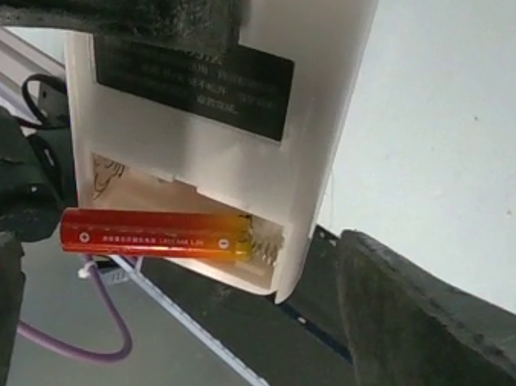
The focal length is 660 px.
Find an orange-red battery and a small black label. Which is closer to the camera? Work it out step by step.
Orange-red battery: pixel (211, 237), depth ~ 13.7 cm
Small black label: pixel (228, 87), depth ~ 10.8 cm
Depths: 10.8 < 13.7
Answer: small black label
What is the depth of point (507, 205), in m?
0.30
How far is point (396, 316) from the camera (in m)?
0.11
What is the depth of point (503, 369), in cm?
7.5
